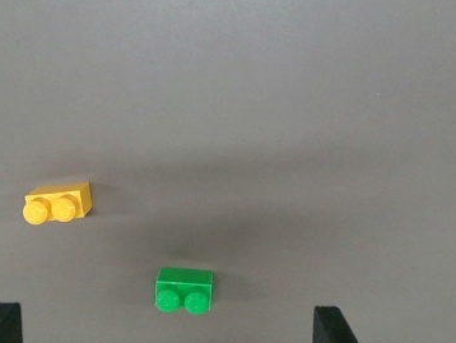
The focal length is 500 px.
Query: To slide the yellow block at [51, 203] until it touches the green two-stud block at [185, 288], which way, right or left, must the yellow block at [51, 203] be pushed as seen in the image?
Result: right
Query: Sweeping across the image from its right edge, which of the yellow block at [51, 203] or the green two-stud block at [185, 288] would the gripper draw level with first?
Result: the green two-stud block
